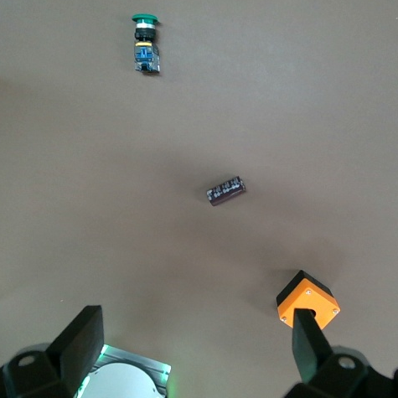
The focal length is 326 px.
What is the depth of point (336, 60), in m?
0.50
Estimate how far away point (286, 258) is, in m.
0.59
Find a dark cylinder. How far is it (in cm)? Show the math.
Location: (226, 190)
Endpoints: (208, 199), (243, 182)
Span in the image = √((243 − 208)² + (199 − 182)²) = 39 px
Physical span ≈ 6.5 cm
Distance = focal length × physical span / span in the image = 326 × 6.5 / 39 = 54.3 cm
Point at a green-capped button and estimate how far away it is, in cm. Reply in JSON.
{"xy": [145, 46], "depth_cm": 47.5}
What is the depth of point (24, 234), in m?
0.61
